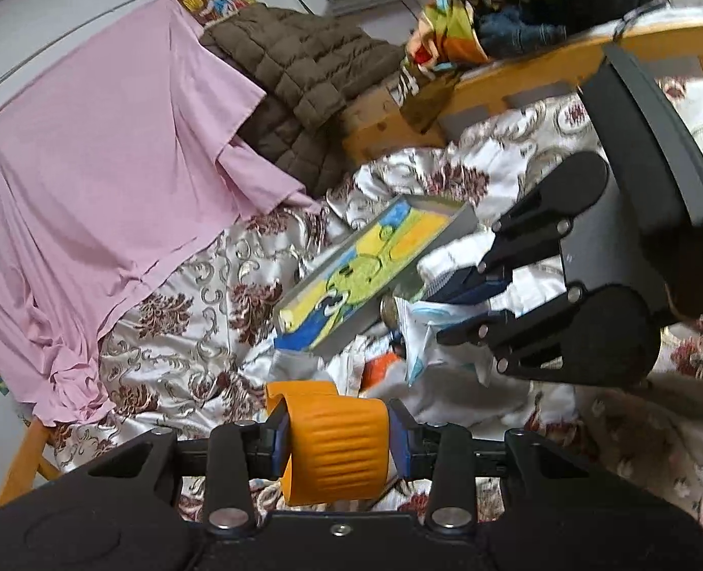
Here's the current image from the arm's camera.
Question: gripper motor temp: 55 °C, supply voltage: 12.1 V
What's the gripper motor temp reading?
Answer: The gripper motor temp is 55 °C.

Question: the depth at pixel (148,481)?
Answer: 64 mm

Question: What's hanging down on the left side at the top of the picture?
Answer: It's a pink cloth draped over something.

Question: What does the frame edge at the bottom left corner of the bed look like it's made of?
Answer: Light-colored wood

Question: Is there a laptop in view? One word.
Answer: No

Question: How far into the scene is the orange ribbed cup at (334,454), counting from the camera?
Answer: 122 mm

